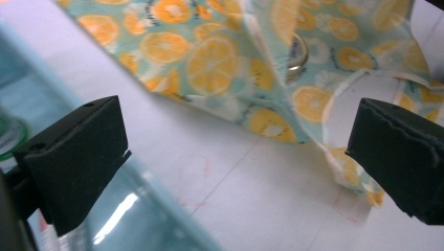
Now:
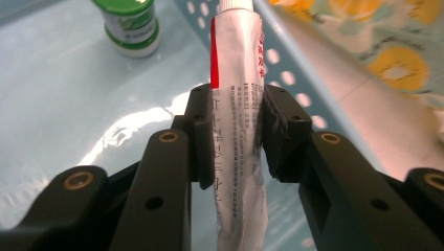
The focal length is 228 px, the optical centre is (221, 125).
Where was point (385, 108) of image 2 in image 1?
[284, 161]
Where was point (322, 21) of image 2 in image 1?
[190, 100]
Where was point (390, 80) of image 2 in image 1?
[272, 136]
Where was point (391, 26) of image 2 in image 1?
[245, 95]
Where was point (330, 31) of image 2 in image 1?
[201, 107]
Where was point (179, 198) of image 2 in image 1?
on the gripper
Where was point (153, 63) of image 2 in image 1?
hidden
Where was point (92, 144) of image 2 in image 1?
out of view
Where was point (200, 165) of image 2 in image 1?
on the gripper
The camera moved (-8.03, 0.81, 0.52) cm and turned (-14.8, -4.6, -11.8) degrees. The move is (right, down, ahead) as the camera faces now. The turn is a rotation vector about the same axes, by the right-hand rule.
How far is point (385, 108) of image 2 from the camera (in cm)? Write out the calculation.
In image 1: (284, 161)
Lens distortion: small
Without the rotation = (284, 161) rotated by (14.8, 4.6, 11.8) degrees = (300, 116)
Disparity in x = 300 - 385 = -85 px
Pixels from centre = 300 - 221 = 79 px
Depth = (focal length * move right - pixels from centre * move ahead) / disparity = (228 * (-8.03) - 79 * 0.52) / (-85) = (-1830.84 - 41.08) / (-85) = -1871.92 / (-85) = 22.0 cm
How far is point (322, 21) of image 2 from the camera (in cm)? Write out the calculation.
In image 1: (190, 100)
Lens distortion: small
Without the rotation = (190, 100) rotated by (14.8, 4.6, 11.8) degrees = (219, 34)
Disparity in x = 219 - 322 = -103 px
Pixels from centre = 219 - 221 = -2 px
Depth = (focal length * move right - pixels from centre * move ahead) / disparity = (228 * (-8.03) - (-2) * 0.52) / (-103) = (-1830.84 - (-1.04)) / (-103) = -1829.8 / (-103) = 17.8 cm
